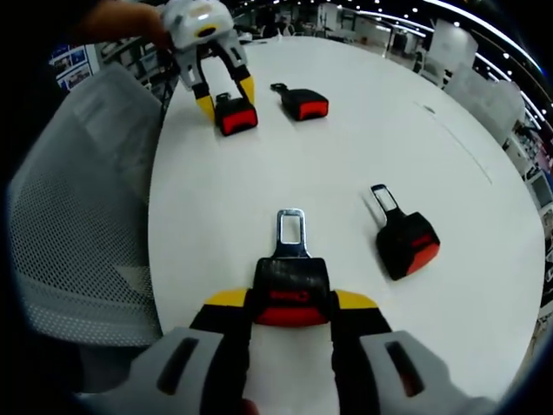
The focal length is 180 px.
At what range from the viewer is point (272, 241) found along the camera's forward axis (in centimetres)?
14.7

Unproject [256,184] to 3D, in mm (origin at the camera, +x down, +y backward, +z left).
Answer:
(-22, -179, 20)

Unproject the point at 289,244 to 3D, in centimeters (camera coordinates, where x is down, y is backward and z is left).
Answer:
(2.8, -13.9, -1.0)

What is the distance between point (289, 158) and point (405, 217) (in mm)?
131

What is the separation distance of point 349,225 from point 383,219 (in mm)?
36

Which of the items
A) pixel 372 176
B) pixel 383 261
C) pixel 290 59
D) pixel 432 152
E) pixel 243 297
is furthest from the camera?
pixel 290 59

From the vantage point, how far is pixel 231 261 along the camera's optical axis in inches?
5.49

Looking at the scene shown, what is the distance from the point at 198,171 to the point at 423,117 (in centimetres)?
45.1

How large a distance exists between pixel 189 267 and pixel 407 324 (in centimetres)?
19.0

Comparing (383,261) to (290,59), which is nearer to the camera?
(383,261)

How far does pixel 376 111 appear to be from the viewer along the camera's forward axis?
262 mm

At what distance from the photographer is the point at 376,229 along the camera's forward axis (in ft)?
0.483

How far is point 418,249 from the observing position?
0.347 ft

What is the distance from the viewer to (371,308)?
3.01 inches

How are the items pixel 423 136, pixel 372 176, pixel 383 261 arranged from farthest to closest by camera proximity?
1. pixel 423 136
2. pixel 372 176
3. pixel 383 261

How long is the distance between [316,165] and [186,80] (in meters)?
0.211

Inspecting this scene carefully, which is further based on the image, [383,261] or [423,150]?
[423,150]

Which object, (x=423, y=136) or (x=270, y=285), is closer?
(x=270, y=285)

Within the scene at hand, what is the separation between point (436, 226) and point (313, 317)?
0.543 ft

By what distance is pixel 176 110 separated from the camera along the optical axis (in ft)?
0.983

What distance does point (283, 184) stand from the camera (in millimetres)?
178

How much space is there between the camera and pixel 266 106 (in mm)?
266

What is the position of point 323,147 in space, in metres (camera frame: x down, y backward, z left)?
(-0.071, -0.206, -0.056)
